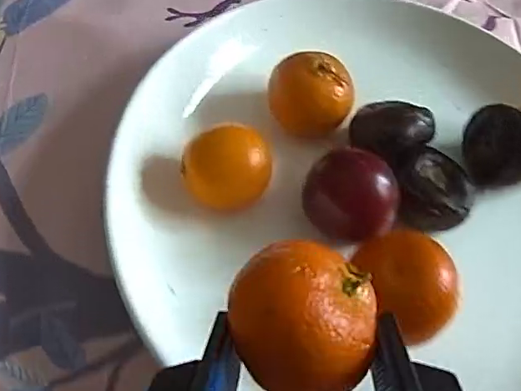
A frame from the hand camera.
(1) How wide is the dark fruit located at (351, 194), for grasping purposes?
Solution: 1.5 inches
(2) The dark fruit located at (351, 194) or the white plate: which one is nearer the camera?
Solution: The dark fruit
